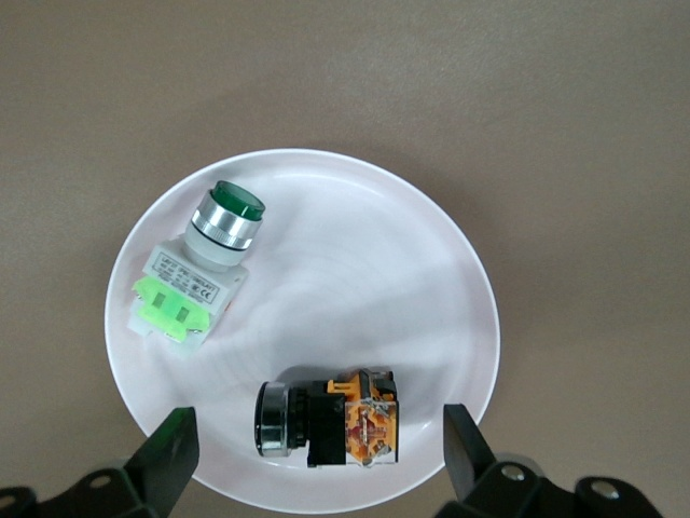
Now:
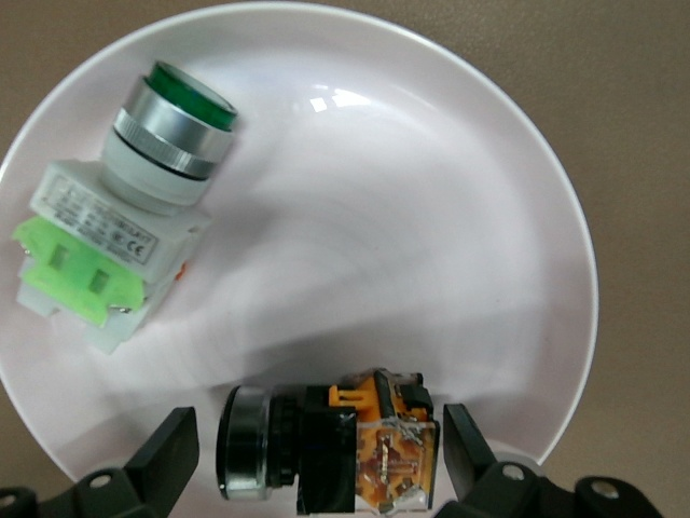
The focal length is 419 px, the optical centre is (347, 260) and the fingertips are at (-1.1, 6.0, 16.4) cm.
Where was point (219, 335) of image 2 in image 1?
[253, 347]
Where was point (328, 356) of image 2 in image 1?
[327, 360]
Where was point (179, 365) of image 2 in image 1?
[225, 368]
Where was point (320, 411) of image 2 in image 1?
[321, 396]
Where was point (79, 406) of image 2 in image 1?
[158, 395]
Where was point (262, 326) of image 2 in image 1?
[282, 340]
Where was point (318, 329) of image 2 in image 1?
[320, 341]
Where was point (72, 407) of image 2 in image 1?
[155, 396]
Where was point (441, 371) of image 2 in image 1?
[405, 368]
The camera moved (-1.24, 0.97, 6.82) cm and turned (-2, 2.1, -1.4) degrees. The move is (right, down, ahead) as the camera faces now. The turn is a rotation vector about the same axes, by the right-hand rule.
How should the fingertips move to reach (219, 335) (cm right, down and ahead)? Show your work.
Same point in image 1: (253, 347)
Lens distortion: small
With the camera's turn undone = (253, 347) rotated by (2, -2.1, 1.4) degrees = (235, 330)
Parallax in x = 235 - 219 = 16 px
Pixels from centre = 235 - 347 = -112 px
Depth = (focal length * move right - pixels from centre * move ahead) / parallax = (419 * (-1.24) - (-112) * 6.82) / 16 = (-519.56 - (-763.84)) / 16 = 244.28 / 16 = 15.3 cm
Right of the camera = (x - centre x) * depth / focal length = (219 - 347) * 15.3 / 419 = -4.7 cm
Down from the camera = (y - centre y) * depth / focal length = (335 - 260) * 15.3 / 419 = 2.7 cm
From the fingertips = (right, down, depth) - fingertips = (-4.7, 2.7, 15.3) - (-1.1, 6.0, 16.4) = (-3.6, -3.3, -1.1) cm
Between the fingers? no
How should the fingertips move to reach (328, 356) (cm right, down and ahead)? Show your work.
Same point in image 1: (327, 360)
Lens distortion: small
With the camera's turn undone = (327, 360) rotated by (2, -2.1, 1.4) degrees = (310, 344)
Parallax in x = 310 - 328 = -18 px
Pixels from centre = 310 - 347 = -37 px
Depth = (focal length * move right - pixels from centre * move ahead) / parallax = (419 * (-1.24) - (-37) * 6.82) / (-18) = (-519.56 - (-252.34)) / (-18) = -267.22 / (-18) = 14.8 cm
Right of the camera = (x - centre x) * depth / focal length = (328 - 347) * 14.8 / 419 = -0.7 cm
Down from the camera = (y - centre y) * depth / focal length = (356 - 260) * 14.8 / 419 = 3.4 cm
From the fingertips = (right, down, depth) - fingertips = (-0.7, 3.4, 14.8) - (-1.1, 6.0, 16.4) = (0.4, -2.6, -1.6) cm
Between the fingers? no
